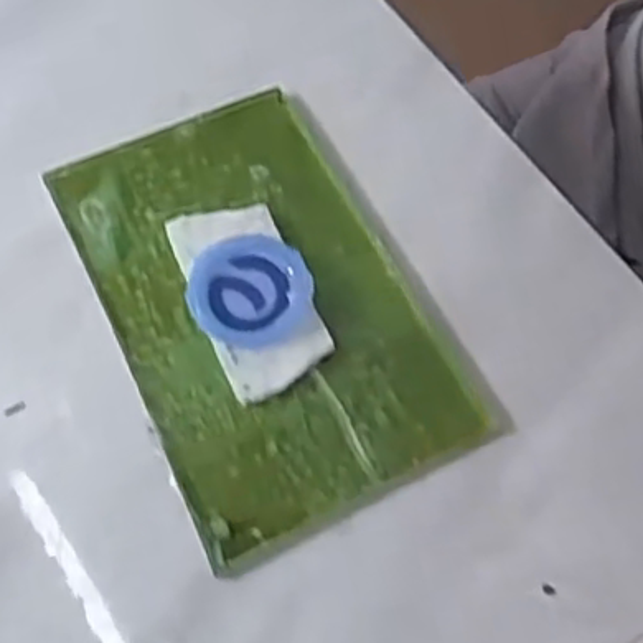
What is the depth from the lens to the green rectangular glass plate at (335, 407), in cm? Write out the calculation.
Edge pixels: (171, 126), (360, 507)
True size across the line of sight ~ 9.9 cm
Size in pixels = sqrt((360 - 171)**2 + (507 - 126)**2) = 425 px
Focal length ~ 930 px
Distance from the camera = focal length * true size / size in pixels = 930 * 9.9 / 425 = 21.7 cm
